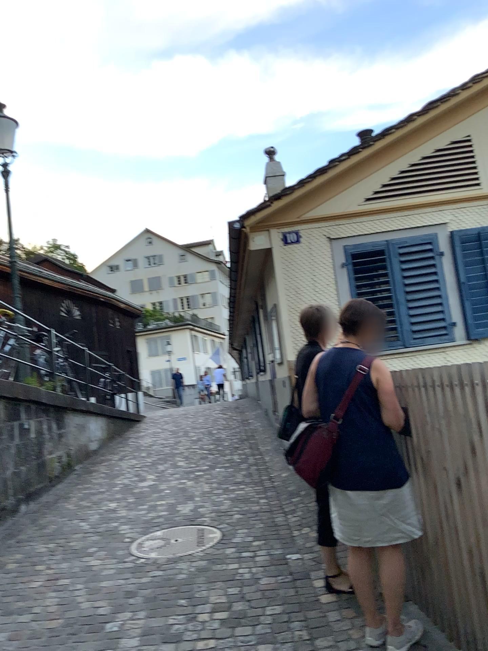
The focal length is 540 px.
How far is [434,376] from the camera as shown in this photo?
220 centimetres

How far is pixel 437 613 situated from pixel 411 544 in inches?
11.9

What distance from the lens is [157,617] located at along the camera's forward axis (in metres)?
2.98

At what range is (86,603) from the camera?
3260 mm

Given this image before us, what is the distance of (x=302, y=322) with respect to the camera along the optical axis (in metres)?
3.13

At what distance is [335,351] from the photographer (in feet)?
8.66

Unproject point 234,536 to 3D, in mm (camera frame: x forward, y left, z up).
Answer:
(4191, 70, -1690)

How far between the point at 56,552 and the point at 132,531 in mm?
621

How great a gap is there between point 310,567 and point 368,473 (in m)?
1.37

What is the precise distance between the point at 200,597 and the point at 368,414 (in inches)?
63.4

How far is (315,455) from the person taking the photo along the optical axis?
2.49 metres

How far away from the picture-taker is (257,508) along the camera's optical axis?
192 inches

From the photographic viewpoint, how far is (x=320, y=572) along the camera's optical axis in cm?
336

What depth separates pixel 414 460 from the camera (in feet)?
8.05

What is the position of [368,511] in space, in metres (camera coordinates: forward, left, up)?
(2.45, -0.57, -0.87)

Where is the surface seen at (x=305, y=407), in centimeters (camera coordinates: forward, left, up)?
(268, -31, -44)
